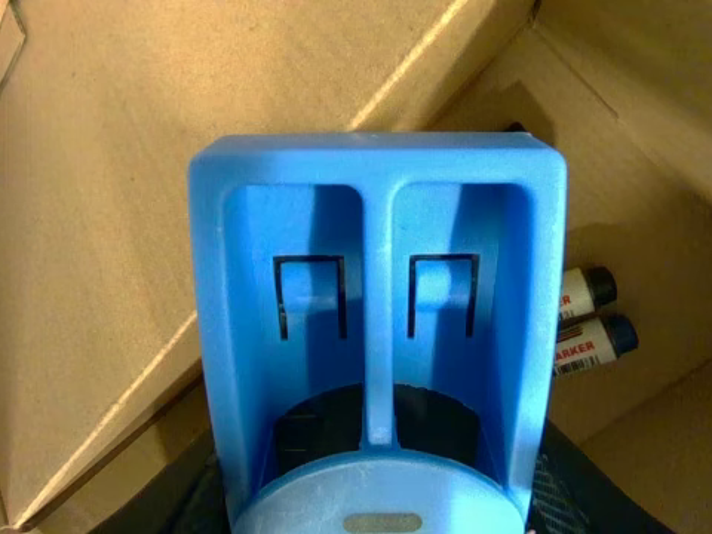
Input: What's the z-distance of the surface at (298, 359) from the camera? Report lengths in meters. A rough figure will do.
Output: about 0.08 meters
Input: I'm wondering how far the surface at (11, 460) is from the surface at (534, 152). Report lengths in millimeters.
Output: about 151 millimeters
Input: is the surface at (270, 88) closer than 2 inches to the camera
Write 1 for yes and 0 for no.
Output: 0
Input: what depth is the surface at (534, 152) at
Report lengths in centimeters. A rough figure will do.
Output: about 6 centimeters
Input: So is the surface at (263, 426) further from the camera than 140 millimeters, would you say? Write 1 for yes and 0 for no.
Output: 0
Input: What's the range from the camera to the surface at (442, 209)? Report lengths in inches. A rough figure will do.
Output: about 3 inches
